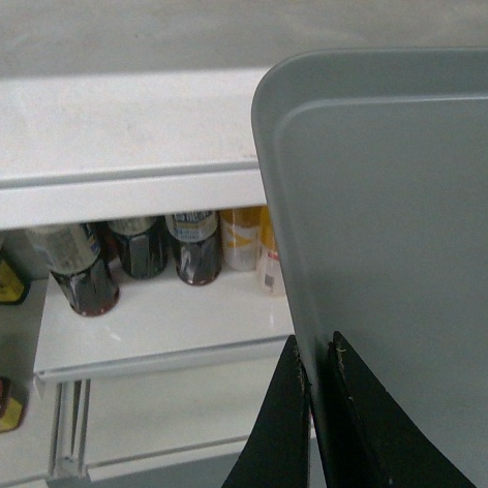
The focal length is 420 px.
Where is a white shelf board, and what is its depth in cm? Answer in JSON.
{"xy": [166, 323], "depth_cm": 57.0}
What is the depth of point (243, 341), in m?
0.579
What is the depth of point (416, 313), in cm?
11.1
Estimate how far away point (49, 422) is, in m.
0.637
